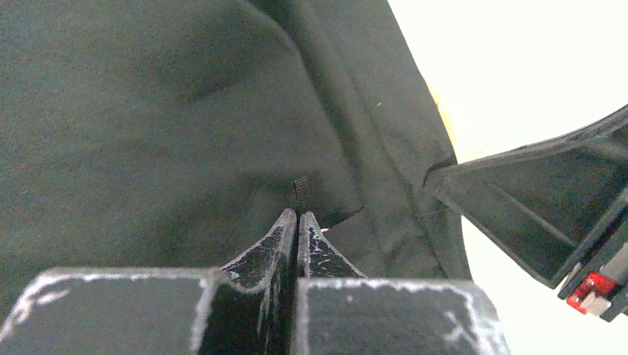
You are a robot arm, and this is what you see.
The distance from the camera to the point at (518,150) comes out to 5.8 inches.
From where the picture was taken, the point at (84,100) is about 5.2 inches away.
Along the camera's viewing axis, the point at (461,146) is 8.9 inches out.
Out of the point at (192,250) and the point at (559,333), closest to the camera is the point at (192,250).
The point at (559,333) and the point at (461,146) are 6.3 inches apart.
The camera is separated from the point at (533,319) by 9.2 inches.
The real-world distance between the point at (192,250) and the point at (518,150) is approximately 6.3 inches.
